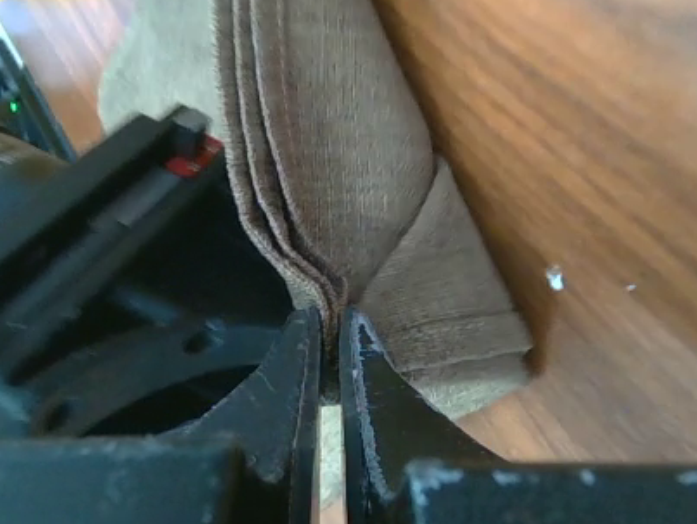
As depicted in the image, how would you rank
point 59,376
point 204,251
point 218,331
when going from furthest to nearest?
point 204,251, point 218,331, point 59,376

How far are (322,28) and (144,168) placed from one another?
57mm

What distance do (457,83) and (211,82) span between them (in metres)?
0.14

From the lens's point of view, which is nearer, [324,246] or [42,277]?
[42,277]

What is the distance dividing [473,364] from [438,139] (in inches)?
2.43

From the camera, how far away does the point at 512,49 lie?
6.16 inches

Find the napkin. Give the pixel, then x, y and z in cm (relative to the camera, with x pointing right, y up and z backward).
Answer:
[326, 113], at (-0.6, 3.6, -16.4)

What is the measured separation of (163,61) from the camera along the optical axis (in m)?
0.31

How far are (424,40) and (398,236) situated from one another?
0.176 ft

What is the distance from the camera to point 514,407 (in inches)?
7.84

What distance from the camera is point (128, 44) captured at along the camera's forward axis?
0.34 metres

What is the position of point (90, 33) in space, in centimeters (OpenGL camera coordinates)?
(-15.8, 14.0, -41.0)

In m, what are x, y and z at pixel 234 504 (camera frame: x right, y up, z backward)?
(-0.007, -0.014, -0.039)

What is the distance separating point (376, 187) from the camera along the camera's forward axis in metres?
0.17

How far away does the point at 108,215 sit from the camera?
15.6 centimetres

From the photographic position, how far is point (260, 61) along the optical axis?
0.16 m

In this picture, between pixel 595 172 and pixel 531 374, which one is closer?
pixel 595 172

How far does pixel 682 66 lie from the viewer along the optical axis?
0.413 feet
